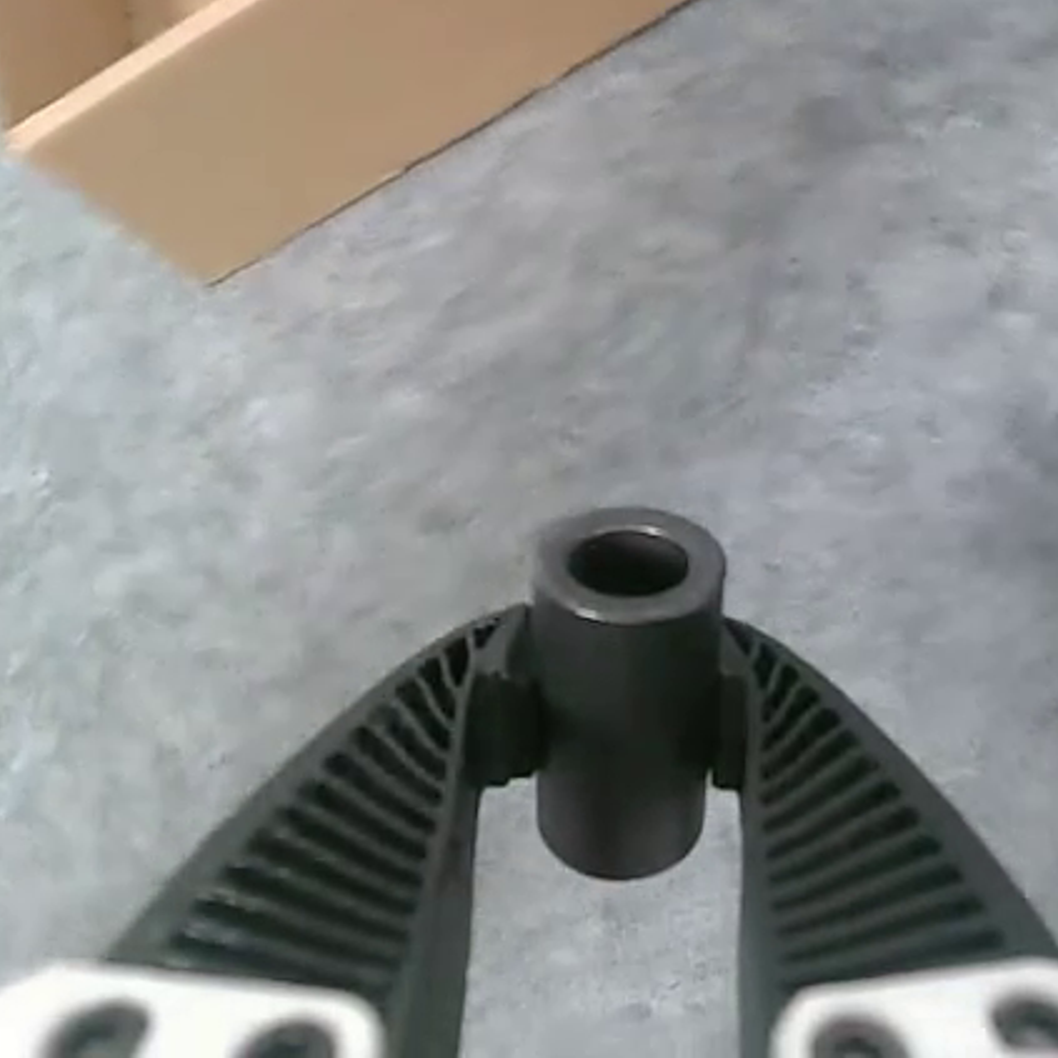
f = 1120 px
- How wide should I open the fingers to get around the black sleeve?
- Roughly 1.8 cm.
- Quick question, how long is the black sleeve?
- Roughly 4.2 cm.
